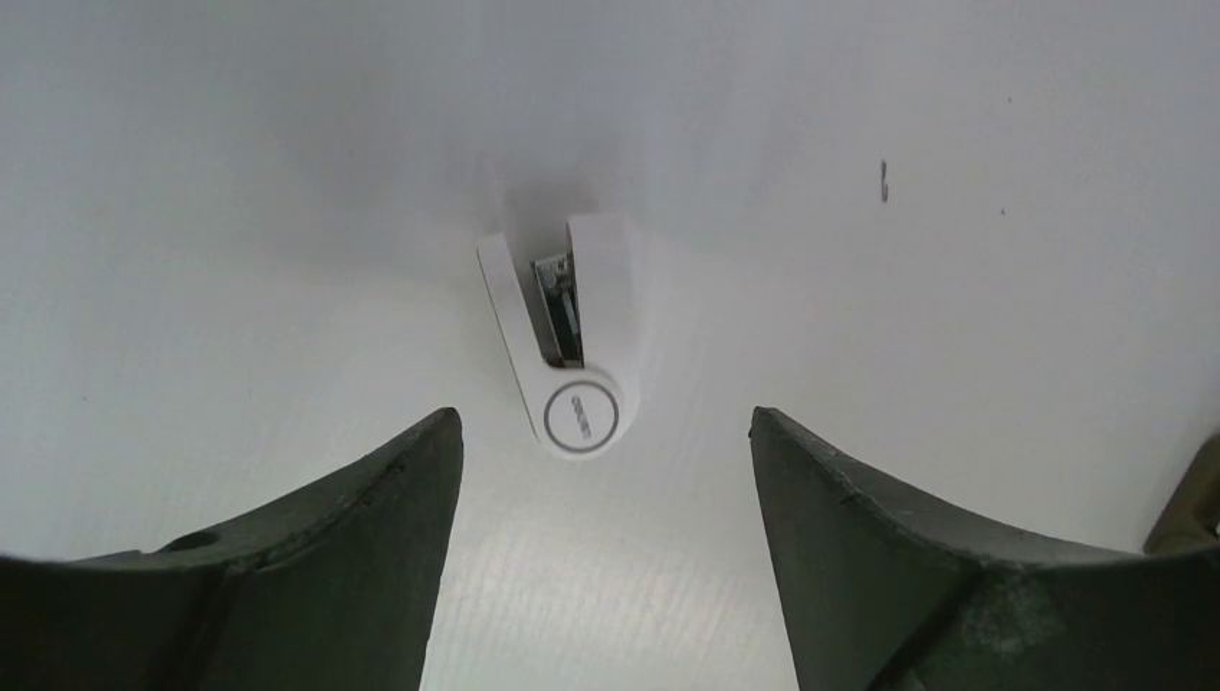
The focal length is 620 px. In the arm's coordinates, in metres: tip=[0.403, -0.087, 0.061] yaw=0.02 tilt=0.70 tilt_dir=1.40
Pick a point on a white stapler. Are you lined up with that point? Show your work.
White stapler: at (568, 339)
Where the gripper would land, going straight down: (592, 395)
Offset right in the picture: about -0.006 m
Offset up in the picture: about 0.014 m
Picture right, in the arm's axes = (cos(yaw), sin(yaw)) = (cos(0.02), sin(0.02)) = (1.000, 0.020)
Picture up, in the arm's axes = (-sin(yaw), cos(yaw)) = (-0.020, 1.000)
Move = offset right * picture right + offset up * picture up = -0.006 * (1.000, 0.020) + 0.014 * (-0.020, 1.000) = (-0.006, 0.014) m
New position = tip + move = (0.403, -0.087) + (-0.006, 0.014) = (0.397, -0.073) m
Distance to move = sqrt((-0.006)^2 + 0.014^2) = 0.015 m
Lined up (within 0.02 m)? 0.015 < 0.02, so yes
